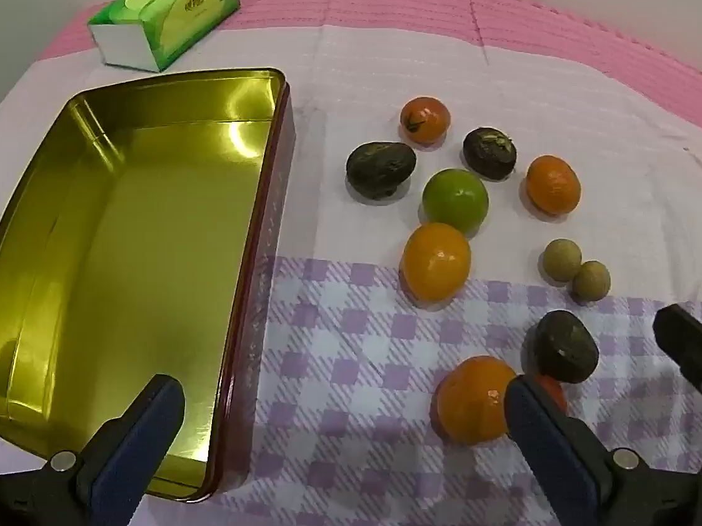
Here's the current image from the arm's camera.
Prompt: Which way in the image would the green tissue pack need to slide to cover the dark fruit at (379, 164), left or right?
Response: right

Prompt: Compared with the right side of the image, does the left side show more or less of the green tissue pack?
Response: more

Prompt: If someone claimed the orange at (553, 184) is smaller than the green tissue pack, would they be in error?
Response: no

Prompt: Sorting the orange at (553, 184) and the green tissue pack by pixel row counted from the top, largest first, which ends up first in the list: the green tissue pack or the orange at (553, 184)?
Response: the orange

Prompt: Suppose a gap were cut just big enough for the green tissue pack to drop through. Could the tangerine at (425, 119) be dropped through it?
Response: yes

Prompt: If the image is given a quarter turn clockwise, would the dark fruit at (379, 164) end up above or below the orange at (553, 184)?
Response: above

